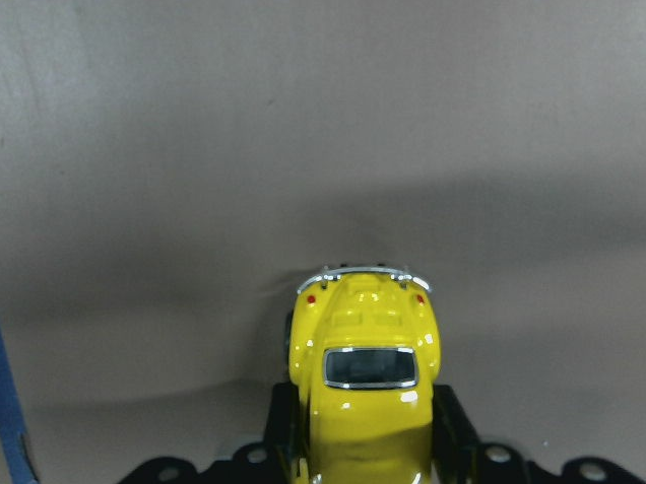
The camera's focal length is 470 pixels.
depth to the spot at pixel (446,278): 0.165 m.
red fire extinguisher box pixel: No red fire extinguisher box in view.
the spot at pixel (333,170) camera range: 0.154 m.
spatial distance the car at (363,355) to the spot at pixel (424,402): 0.020 m.
